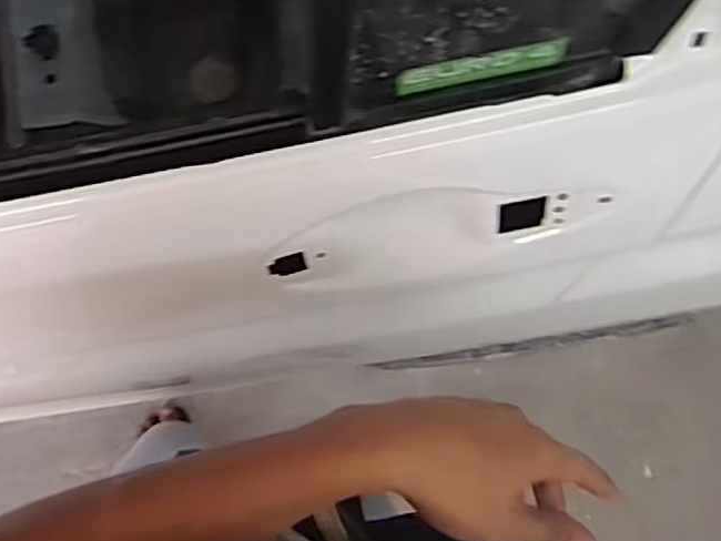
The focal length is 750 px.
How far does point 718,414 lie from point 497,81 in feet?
4.421

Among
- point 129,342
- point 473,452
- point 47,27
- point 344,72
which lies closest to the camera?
point 473,452

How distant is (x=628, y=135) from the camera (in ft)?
1.831

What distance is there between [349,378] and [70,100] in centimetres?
70.5

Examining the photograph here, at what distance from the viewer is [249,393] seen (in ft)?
4.966

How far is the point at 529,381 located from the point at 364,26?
3.850ft

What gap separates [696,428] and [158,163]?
4.690ft

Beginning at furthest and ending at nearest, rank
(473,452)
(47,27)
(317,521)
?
(47,27) > (317,521) > (473,452)

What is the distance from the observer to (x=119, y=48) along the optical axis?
1122 millimetres

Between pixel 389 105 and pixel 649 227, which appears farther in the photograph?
pixel 649 227

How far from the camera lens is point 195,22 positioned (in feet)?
3.760

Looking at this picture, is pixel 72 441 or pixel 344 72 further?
pixel 72 441

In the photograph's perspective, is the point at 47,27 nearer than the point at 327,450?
No

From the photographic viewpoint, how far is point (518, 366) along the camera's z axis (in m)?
1.463

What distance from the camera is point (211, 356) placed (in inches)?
51.92

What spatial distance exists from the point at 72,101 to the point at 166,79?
0.468 feet

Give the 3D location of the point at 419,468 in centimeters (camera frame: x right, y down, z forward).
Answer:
(3.0, 10.1, 37.9)

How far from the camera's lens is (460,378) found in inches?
58.61

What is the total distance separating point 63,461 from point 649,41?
4.544 ft

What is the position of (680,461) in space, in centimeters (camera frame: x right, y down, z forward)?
(67.2, 40.2, 155.6)

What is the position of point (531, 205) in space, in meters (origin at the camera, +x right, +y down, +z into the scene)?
(0.124, -0.046, 0.543)

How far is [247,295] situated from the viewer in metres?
1.204

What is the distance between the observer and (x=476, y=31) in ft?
1.392
